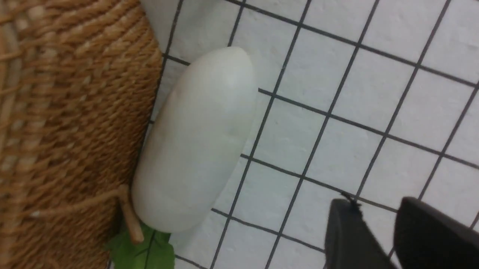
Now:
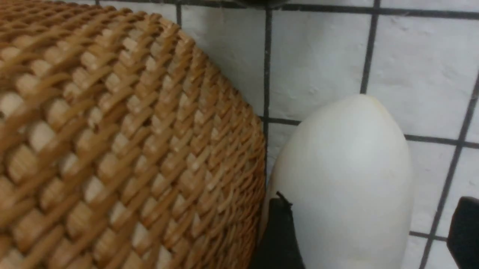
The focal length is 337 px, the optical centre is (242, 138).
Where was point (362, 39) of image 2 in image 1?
[232, 18]
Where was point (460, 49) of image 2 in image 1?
[281, 38]
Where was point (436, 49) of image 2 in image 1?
[269, 35]
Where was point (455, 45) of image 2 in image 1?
[279, 35]
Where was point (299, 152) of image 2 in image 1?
[180, 73]
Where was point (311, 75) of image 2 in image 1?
[201, 33]
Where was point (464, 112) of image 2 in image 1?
[278, 76]
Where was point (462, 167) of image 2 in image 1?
[273, 111]
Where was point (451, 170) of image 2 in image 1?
[267, 111]
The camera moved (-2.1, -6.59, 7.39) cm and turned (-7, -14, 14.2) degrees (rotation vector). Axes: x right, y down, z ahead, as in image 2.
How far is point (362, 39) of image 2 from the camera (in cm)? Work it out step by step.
Match in image 1: (232, 18)
Lens distortion: small
Corrected for the turn = (232, 18) rotated by (7, 14, -14.2) degrees = (279, -36)
Shift in x = 279 - 362 = -83 px
Pixels from centre = 279 - 242 = 37 px
Depth = (focal length * move right - pixels from centre * move ahead) / shift = (337 * (-2.1) - 37 * 7.39) / (-83) = (-707.7 - 273.43) / (-83) = -981.13 / (-83) = 11.8 cm
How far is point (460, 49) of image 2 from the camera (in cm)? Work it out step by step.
Match in image 1: (281, 38)
Lens distortion: small
Corrected for the turn = (281, 38) rotated by (7, 14, -14.2) degrees = (337, -33)
Shift in x = 337 - 460 = -123 px
Pixels from centre = 337 - 242 = 95 px
Depth = (focal length * move right - pixels from centre * move ahead) / shift = (337 * (-2.1) - 95 * 7.39) / (-123) = (-707.7 - 702.05) / (-123) = -1409.75 / (-123) = 11.5 cm
